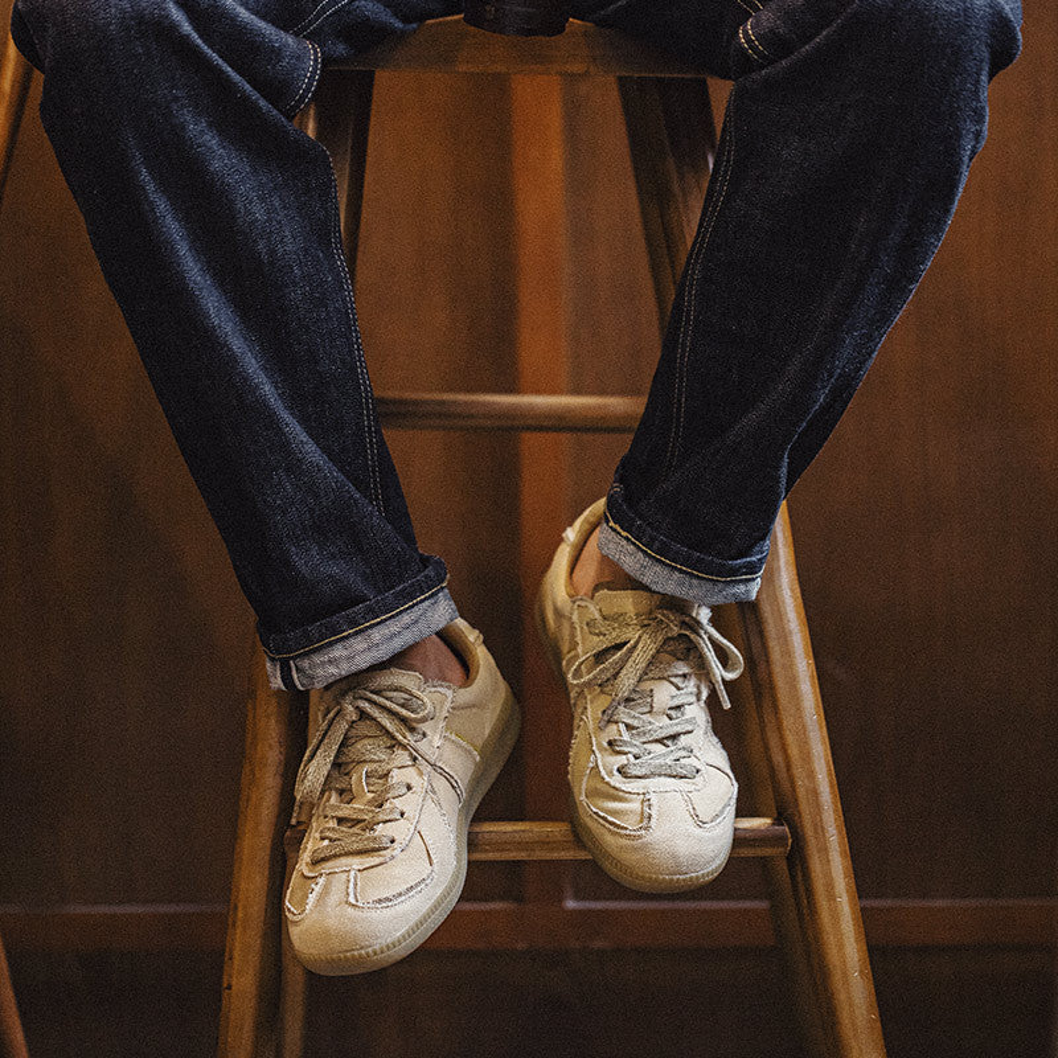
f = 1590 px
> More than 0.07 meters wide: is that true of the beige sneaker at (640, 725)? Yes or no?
Yes.
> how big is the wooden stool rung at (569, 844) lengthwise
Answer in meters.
Roughly 0.362 meters.
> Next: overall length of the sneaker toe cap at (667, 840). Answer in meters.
Roughly 0.097 meters.
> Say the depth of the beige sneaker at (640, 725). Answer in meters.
Roughly 1.140 meters.
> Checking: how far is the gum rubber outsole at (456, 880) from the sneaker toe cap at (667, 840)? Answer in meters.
Roughly 0.149 meters.
